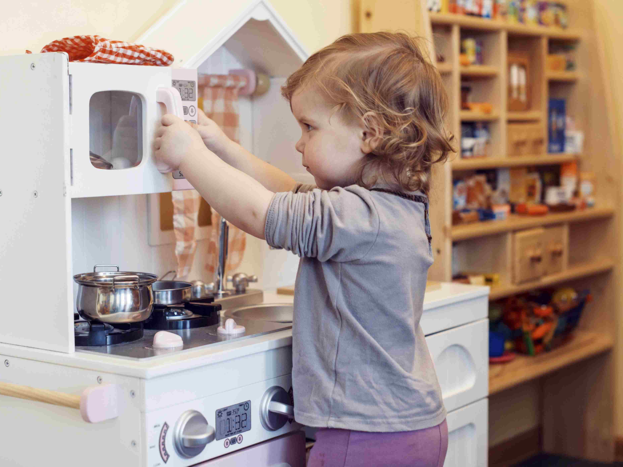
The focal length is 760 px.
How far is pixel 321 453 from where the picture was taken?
44.7 inches

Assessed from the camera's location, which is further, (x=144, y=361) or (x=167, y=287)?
(x=167, y=287)

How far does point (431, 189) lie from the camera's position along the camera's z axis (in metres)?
1.25

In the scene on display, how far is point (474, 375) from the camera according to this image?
5.56 ft

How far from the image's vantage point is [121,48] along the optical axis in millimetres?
1169

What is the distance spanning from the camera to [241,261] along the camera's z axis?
1839mm

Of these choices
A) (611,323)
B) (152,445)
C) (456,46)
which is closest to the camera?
(152,445)

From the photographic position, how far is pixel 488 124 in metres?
2.56

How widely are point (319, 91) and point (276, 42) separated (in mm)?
567

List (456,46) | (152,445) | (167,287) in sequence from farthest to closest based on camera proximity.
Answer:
1. (456,46)
2. (167,287)
3. (152,445)

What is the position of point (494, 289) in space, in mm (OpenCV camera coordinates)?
(578, 178, 2404)

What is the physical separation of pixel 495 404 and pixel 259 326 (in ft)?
6.19

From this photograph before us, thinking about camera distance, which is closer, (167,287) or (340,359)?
(340,359)

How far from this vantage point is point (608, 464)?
297cm

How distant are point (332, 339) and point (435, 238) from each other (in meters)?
1.08

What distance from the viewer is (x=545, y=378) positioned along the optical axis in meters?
3.11

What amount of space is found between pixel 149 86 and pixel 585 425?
2487mm

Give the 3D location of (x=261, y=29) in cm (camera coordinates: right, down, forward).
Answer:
(-11, -44, 163)

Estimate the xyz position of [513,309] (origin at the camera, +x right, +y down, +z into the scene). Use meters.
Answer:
(0.71, 0.27, 2.66)

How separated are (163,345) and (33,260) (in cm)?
23

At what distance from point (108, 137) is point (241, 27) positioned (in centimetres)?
56

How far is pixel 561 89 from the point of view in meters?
3.01

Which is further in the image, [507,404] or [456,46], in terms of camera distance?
[507,404]
